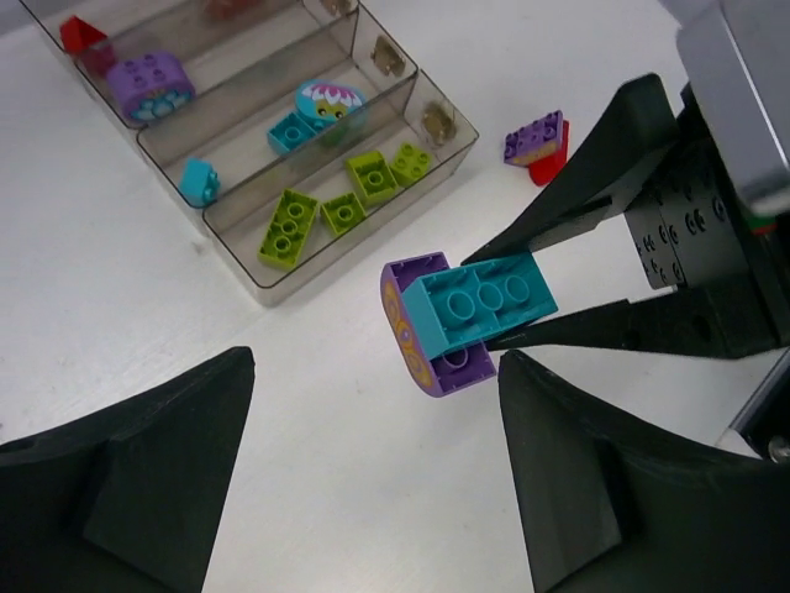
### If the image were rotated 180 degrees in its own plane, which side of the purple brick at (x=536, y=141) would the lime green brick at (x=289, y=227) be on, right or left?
Right

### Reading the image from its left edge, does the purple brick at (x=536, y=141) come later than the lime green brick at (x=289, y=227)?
Yes

